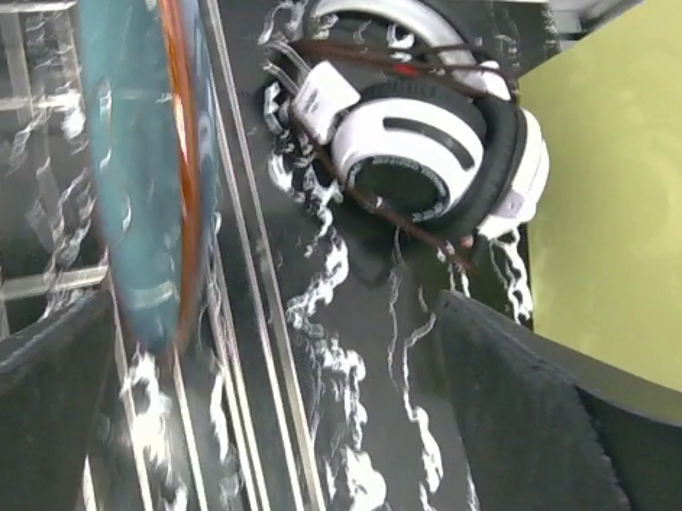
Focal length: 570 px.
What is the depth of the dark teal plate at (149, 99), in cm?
17.5
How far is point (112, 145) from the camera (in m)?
0.168
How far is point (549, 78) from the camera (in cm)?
44.4
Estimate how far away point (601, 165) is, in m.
0.391
